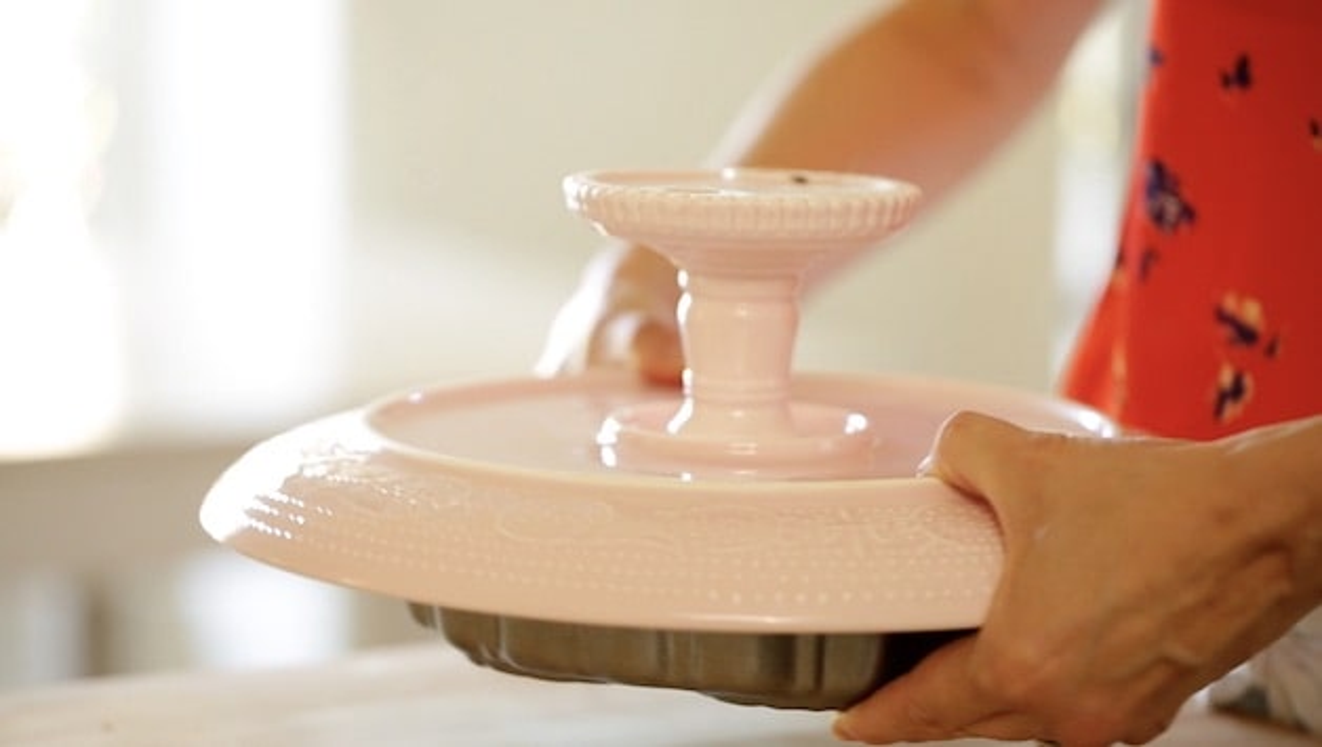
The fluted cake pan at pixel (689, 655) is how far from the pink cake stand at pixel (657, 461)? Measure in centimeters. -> Approximately 11.1 centimeters.
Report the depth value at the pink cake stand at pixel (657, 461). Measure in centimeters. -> It's roughly 121.0 centimeters from the lens.
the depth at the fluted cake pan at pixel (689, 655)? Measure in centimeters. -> Around 111.9 centimeters.
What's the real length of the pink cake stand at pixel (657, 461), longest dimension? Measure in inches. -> 11.9 inches.
